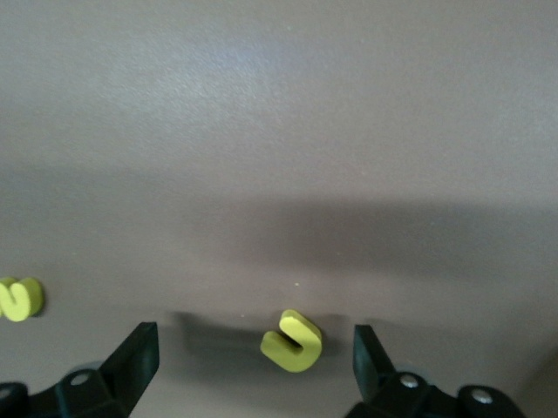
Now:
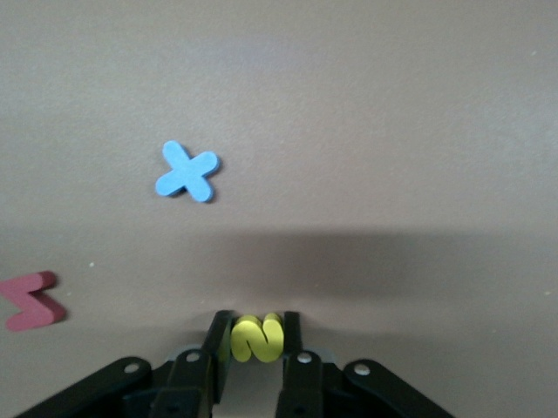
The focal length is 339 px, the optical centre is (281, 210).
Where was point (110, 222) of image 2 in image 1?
out of view
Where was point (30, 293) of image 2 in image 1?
out of view
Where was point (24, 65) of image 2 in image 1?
out of view
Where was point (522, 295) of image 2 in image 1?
[270, 283]
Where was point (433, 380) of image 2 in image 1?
[183, 354]
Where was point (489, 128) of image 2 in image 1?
[242, 108]
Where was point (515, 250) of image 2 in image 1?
[265, 237]
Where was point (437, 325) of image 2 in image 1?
[186, 302]
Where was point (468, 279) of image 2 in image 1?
[217, 262]
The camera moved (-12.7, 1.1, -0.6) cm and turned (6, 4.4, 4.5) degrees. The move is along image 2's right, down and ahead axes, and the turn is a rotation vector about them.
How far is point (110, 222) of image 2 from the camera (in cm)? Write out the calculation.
Match in image 1: out of view, so can't triangulate
Estimated depth ≈ 15.8 cm
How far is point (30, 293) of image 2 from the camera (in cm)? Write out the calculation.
Match in image 1: out of view, so can't triangulate
Estimated depth ≈ 15.0 cm
